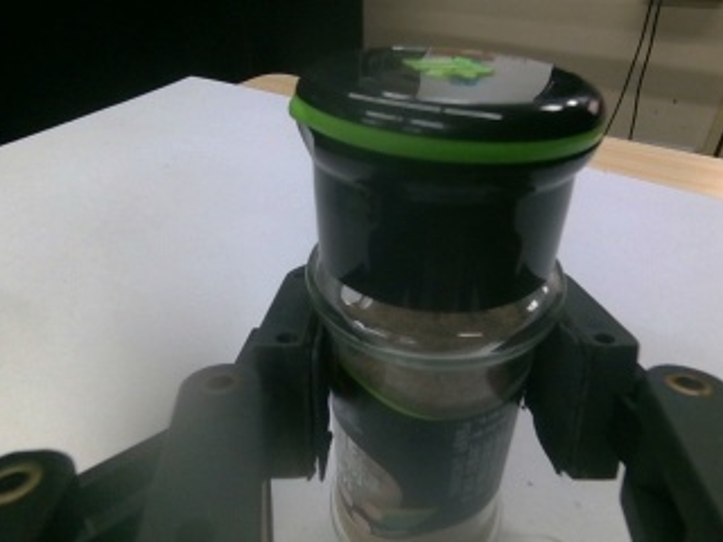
- From this vantage point, how far off is point x=455, y=513 (cm)? Round it.
- I'd say 8 cm.
- Taking depth into account, what's the distance between point x=703, y=71 and point x=455, y=513 (cm)? Round it.
- Approximately 139 cm.
- Give me the depth of point x=227, y=335. Give it in cm. Round it.
- Roughly 20 cm.
- Distance between point x=227, y=335 and point x=89, y=405 please
Give it in cm. Round it.
- 5 cm or so.
